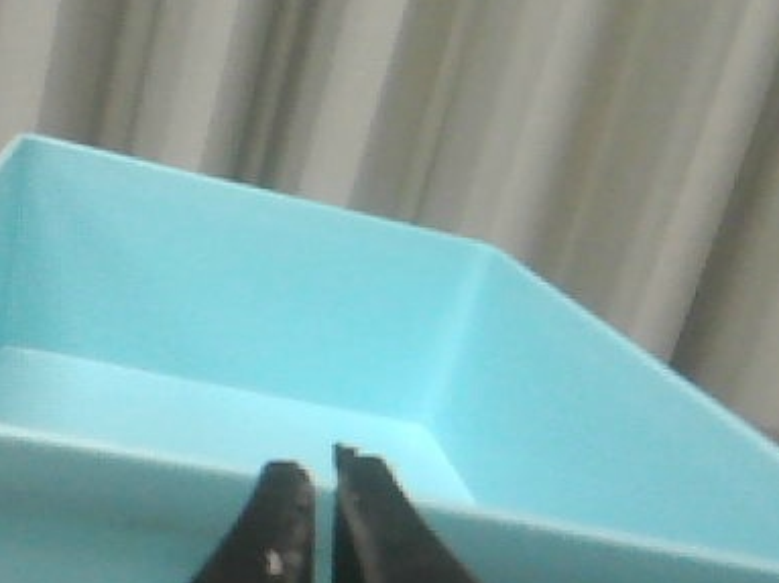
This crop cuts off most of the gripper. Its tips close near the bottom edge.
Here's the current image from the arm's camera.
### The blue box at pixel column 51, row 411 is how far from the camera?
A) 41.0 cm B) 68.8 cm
A

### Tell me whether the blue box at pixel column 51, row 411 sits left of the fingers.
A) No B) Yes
B

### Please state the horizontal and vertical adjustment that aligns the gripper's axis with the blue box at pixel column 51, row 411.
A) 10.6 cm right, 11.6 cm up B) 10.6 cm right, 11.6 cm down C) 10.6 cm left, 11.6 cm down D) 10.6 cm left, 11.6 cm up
C

